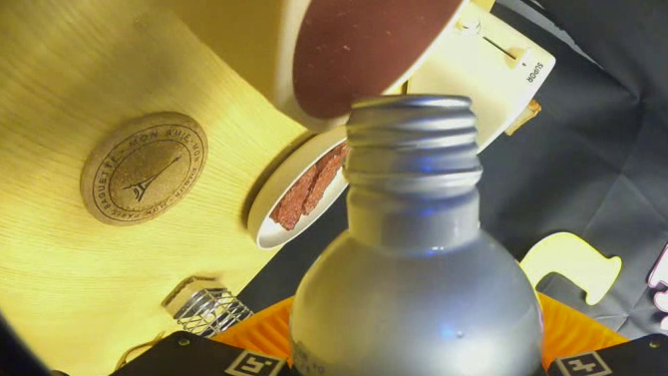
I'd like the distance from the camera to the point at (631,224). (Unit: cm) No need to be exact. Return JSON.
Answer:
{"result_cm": 61}
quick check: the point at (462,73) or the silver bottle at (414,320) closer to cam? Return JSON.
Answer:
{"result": "silver bottle at (414,320)"}
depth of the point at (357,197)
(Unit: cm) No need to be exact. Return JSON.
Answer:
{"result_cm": 8}
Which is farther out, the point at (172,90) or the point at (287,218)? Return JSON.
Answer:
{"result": "point at (287,218)"}
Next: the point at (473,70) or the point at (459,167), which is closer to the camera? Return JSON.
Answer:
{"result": "point at (459,167)"}
